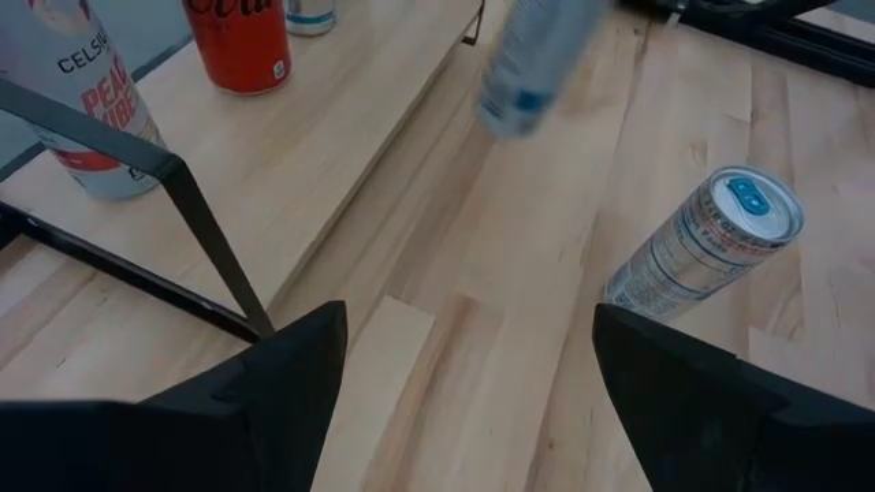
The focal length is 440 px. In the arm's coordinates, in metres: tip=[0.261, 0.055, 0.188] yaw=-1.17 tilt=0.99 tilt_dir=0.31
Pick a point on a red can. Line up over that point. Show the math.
Red can: at (238, 26)
Where the gripper would land: (414, 472)
Offset right in the image: about -0.142 m
Offset up in the image: about 0.252 m
Image right, in the arm's axes = (cos(yaw), sin(yaw)) = (cos(-1.17), sin(-1.17)) = (0.390, -0.921)
Image up, in the arm's axes = (-sin(yaw), cos(yaw)) = (0.921, 0.390)
Move = offset right * image right + offset up * image up = -0.142 * (0.390, -0.921) + 0.252 * (0.921, 0.390) = (0.177, 0.229) m
New position = tip + move = (0.261, 0.055) + (0.177, 0.229) = (0.438, 0.284) m
Distance to move = sqrt(0.177^2 + 0.229^2) = 0.289 m
Lined up to begin with (within 0.02 m)? 0.289 >= 0.02, so no
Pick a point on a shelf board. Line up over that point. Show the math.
Shelf board: at (280, 148)
Where the gripper would land: (414, 472)
Offset right in the image: about -0.113 m
Offset up in the image: about 0.207 m
Image right, in the arm's axes = (cos(yaw), sin(yaw)) = (cos(-1.17), sin(-1.17)) = (0.390, -0.921)
Image up, in the arm's axes = (-sin(yaw), cos(yaw)) = (0.921, 0.390)
Move = offset right * image right + offset up * image up = -0.113 * (0.390, -0.921) + 0.207 * (0.921, 0.390) = (0.147, 0.185) m
New position = tip + move = (0.261, 0.055) + (0.147, 0.185) = (0.408, 0.240) m
Distance to move = sqrt(0.147^2 + 0.185^2) = 0.236 m
Lined up to begin with (within 0.02 m)? 0.236 >= 0.02, so no
